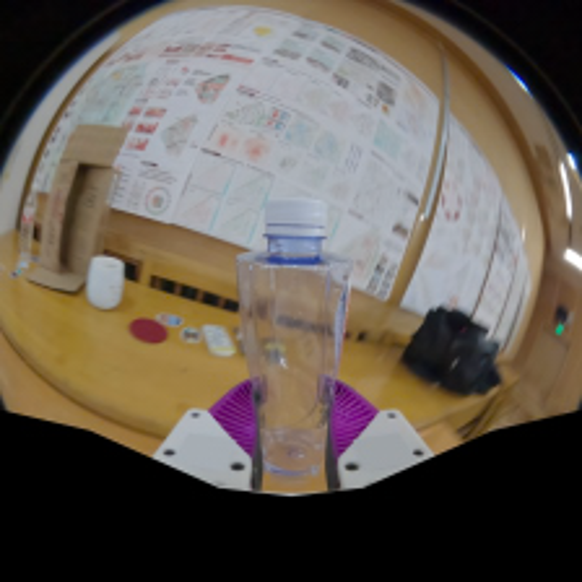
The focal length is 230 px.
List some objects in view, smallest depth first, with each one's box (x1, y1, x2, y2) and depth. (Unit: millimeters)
1. white cup: [86, 255, 125, 309], 344 mm
2. dark red coaster: [130, 317, 166, 343], 392 mm
3. small round sticker: [182, 327, 200, 343], 453 mm
4. small round sticker: [156, 312, 184, 327], 471 mm
5. white remote control: [203, 325, 236, 356], 483 mm
6. black bag: [403, 307, 501, 395], 606 mm
7. paper poster: [403, 117, 501, 317], 987 mm

